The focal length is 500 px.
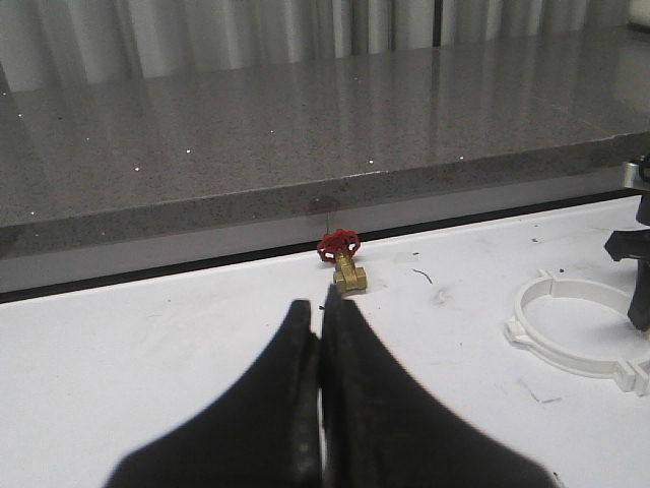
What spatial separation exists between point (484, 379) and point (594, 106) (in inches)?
19.90

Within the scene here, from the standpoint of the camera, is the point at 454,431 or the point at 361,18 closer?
the point at 454,431

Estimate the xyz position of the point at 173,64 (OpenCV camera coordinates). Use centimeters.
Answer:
(-33.8, -34.7, 110.9)

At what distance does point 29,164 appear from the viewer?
0.70 metres

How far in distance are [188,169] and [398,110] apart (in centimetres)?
35.0

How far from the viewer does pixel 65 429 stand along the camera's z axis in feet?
1.38

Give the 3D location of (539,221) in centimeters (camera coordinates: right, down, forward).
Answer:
(28.2, 0.0, 66.0)

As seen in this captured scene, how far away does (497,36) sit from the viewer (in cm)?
122.6

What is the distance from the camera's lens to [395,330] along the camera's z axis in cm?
49.7

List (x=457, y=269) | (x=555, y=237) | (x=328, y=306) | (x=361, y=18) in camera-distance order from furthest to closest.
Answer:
(x=361, y=18) → (x=555, y=237) → (x=457, y=269) → (x=328, y=306)

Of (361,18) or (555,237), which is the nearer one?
(555,237)

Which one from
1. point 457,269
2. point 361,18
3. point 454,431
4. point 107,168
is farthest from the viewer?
point 361,18

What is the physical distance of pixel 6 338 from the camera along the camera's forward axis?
1.723 feet

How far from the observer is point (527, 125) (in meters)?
0.70

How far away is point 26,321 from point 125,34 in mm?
739

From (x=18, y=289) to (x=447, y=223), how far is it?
531 mm

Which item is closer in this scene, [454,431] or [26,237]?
[454,431]

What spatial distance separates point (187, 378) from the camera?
46.0 cm

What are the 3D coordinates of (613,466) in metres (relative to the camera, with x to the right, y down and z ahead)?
(0.207, 0.175, 0.359)

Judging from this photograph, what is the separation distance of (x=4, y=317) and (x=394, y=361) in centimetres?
59.8

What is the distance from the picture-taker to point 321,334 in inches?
5.10

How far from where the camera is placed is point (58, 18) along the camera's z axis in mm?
1032

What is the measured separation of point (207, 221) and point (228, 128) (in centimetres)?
24.0
